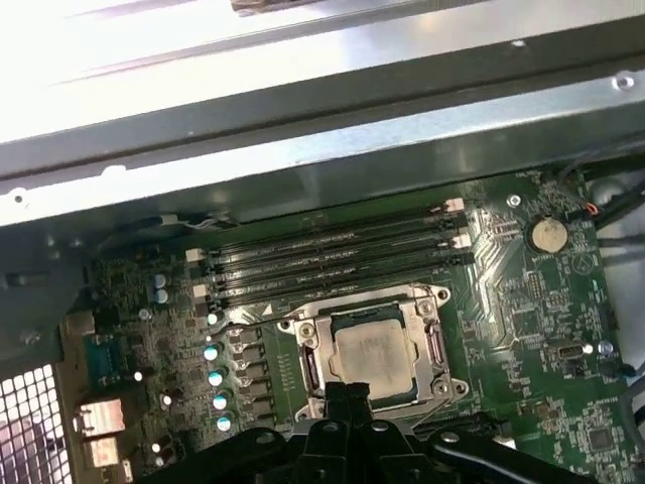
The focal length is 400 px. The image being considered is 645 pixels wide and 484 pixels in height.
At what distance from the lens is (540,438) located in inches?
9.10

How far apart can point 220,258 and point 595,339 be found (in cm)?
22.5

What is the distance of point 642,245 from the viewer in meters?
0.25

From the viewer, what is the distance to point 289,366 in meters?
0.24

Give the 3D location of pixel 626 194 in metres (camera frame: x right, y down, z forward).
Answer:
(0.186, -0.032, 0.240)

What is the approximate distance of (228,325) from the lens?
237mm

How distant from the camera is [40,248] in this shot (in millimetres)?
168

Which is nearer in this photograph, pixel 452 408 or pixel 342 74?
pixel 342 74

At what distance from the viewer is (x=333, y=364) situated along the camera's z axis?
9.01 inches

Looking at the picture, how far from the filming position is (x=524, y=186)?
235 mm

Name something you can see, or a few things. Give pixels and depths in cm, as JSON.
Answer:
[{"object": "coin battery", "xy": [546, 235], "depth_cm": 22.8}]

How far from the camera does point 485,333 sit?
0.766 feet

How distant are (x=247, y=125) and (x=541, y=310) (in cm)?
21.5

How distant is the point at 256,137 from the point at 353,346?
163 millimetres

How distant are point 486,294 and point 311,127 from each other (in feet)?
0.60

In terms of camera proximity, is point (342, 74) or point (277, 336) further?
point (277, 336)

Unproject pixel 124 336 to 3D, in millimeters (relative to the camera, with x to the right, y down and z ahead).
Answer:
(-118, 54, 239)
